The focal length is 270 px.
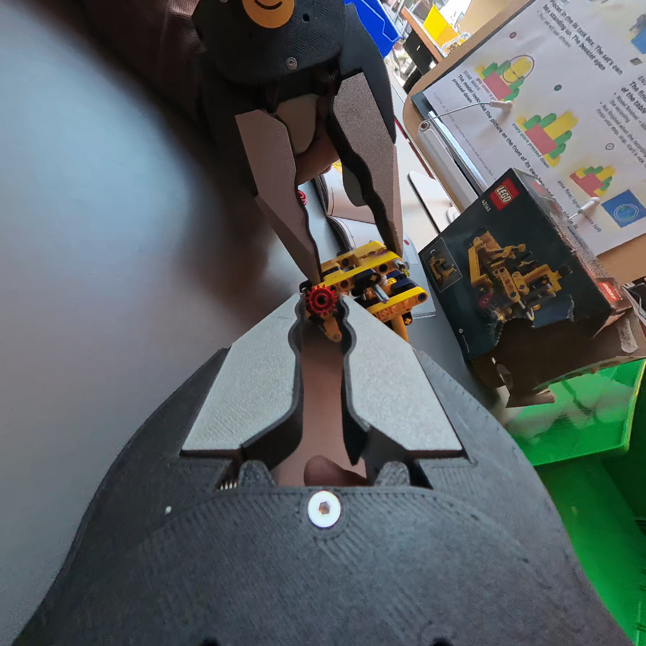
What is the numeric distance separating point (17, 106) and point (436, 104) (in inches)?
15.82

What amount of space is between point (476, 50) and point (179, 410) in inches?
19.36

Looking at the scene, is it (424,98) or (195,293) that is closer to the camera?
(195,293)

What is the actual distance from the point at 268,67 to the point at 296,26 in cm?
2.4

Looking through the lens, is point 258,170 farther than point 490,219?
No

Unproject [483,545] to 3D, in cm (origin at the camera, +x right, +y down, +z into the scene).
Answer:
(2.7, 3.7, 4.5)

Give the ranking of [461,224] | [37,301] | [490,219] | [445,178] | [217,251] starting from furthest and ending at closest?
[445,178]
[461,224]
[490,219]
[217,251]
[37,301]

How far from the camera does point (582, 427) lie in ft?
0.591

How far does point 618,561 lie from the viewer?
26.5 cm

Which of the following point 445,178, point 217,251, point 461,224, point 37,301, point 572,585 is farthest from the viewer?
point 445,178

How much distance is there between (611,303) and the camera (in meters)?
0.188

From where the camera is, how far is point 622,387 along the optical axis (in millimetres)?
215

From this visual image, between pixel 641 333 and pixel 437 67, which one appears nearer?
pixel 641 333

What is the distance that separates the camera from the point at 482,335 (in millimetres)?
266

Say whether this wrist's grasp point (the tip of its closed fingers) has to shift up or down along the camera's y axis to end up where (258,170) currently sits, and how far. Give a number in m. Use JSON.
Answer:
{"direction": "up", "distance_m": 0.068}

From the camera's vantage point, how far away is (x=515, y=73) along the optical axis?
1.025 ft

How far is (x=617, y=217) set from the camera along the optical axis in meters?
0.271

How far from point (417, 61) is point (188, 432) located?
2589 millimetres

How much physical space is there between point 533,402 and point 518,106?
0.328 meters

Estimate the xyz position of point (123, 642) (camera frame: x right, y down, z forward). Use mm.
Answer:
(-27, 43, 36)

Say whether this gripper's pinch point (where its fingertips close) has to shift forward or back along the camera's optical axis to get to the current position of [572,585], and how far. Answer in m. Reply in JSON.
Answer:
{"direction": "back", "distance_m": 0.108}

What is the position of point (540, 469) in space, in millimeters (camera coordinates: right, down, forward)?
(211, 143, 263)

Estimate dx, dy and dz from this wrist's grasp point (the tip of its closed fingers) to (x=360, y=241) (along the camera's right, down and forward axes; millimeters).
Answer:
(36, -63, 103)

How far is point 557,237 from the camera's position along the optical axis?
8.36 inches

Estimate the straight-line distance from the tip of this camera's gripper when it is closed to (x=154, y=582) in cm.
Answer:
12.6

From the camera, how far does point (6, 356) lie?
0.109 m

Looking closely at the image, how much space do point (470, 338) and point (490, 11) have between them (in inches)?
88.80
